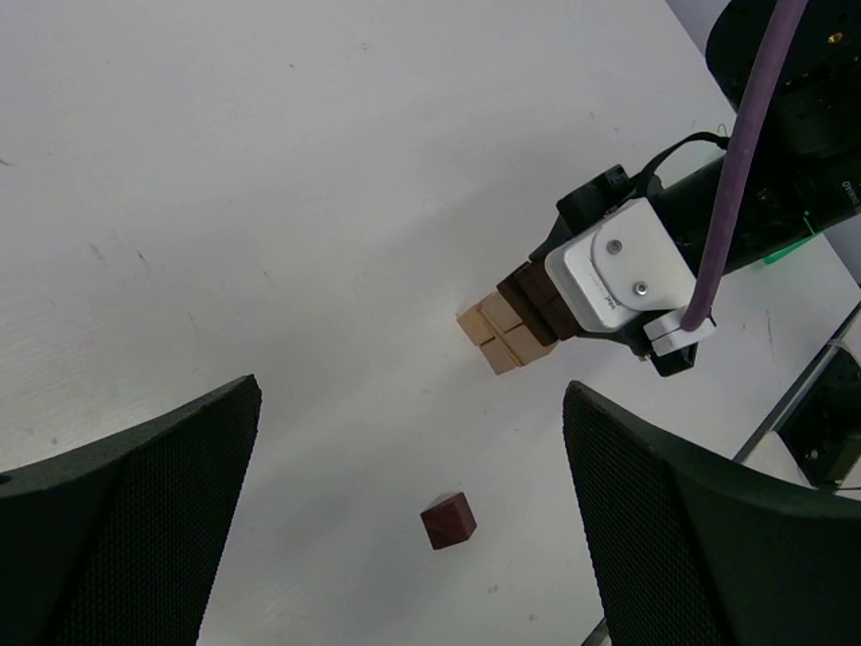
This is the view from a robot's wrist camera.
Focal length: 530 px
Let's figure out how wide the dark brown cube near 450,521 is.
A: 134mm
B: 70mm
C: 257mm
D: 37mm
D
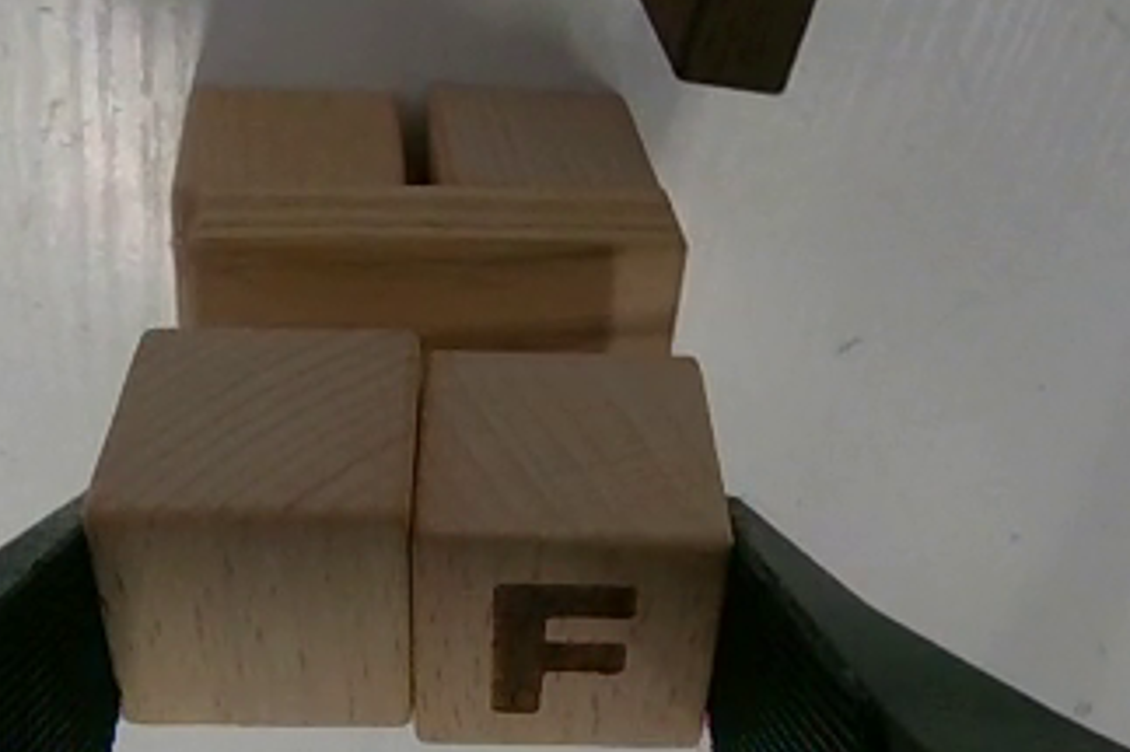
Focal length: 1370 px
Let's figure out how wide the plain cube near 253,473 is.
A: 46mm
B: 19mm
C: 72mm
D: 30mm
D
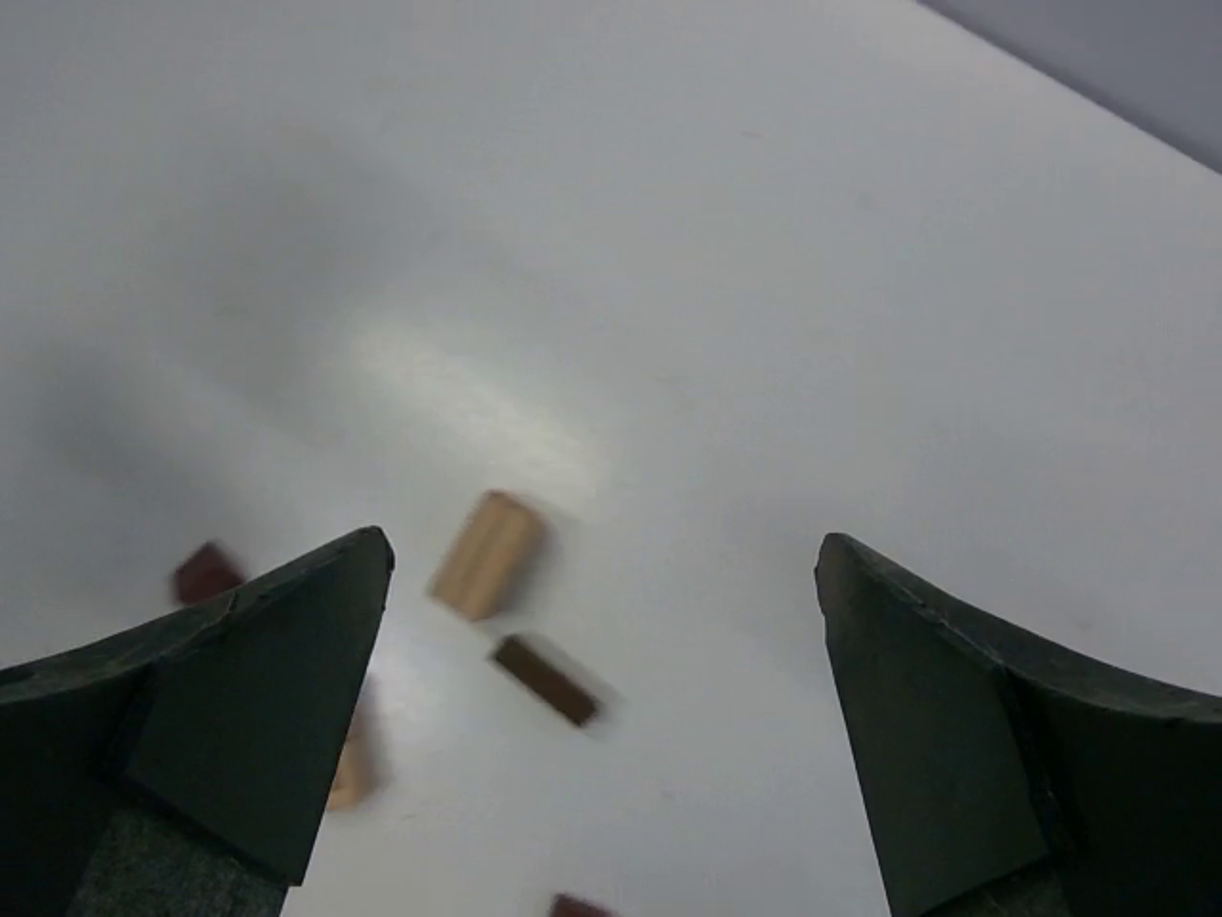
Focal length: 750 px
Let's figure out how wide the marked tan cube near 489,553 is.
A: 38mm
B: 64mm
A
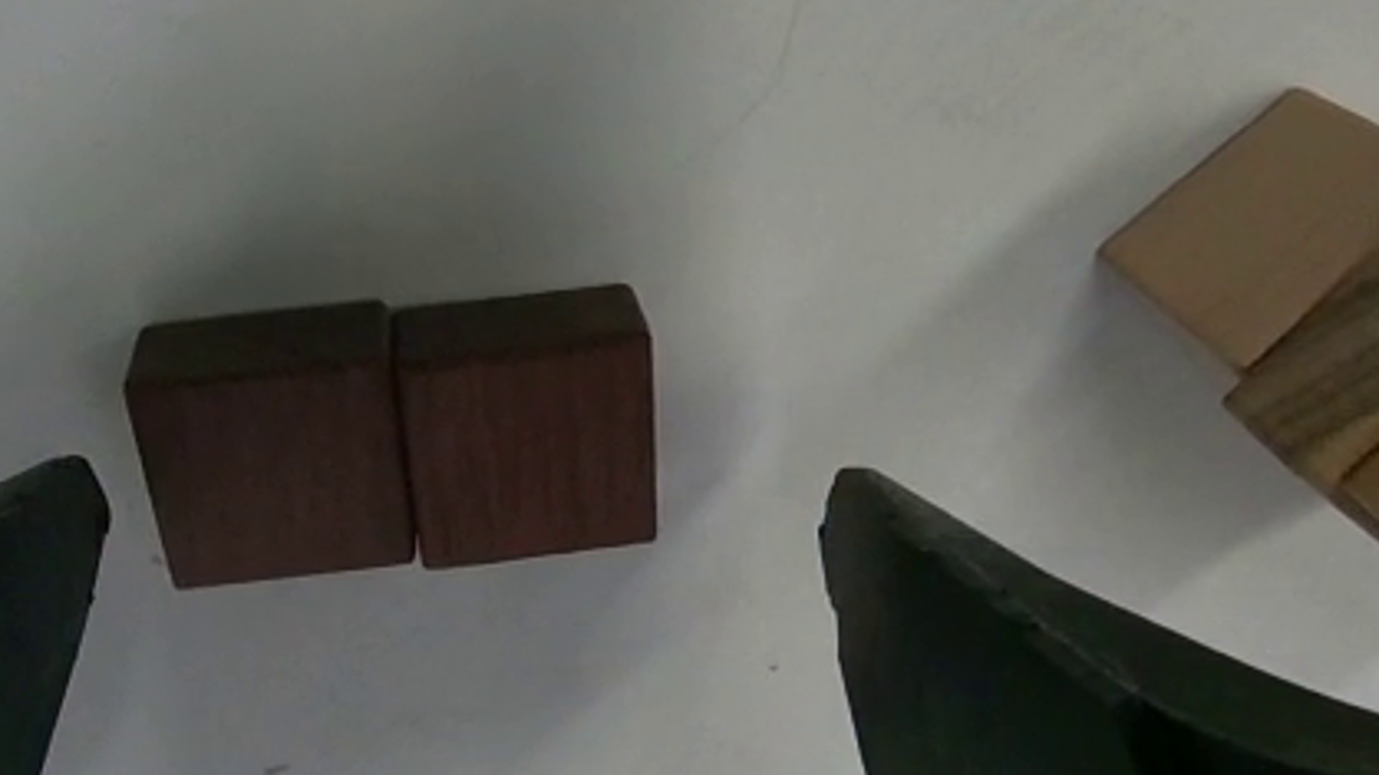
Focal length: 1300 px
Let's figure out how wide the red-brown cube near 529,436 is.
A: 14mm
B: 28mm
B
